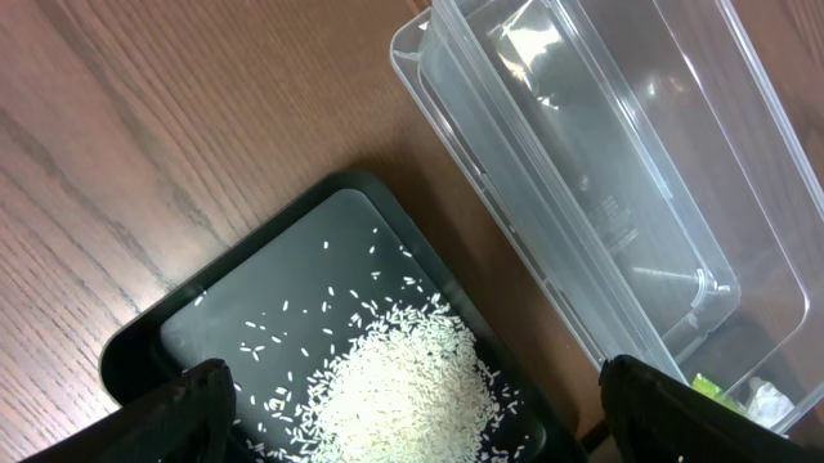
<question>What is the remaining forward travel for the fingers to reach the black tray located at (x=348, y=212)?</question>
<answer>190 mm</answer>
<question>To get my fingers lined up with the black tray, which way and how far do I move sideways?</question>
<answer>Left: 45 mm</answer>
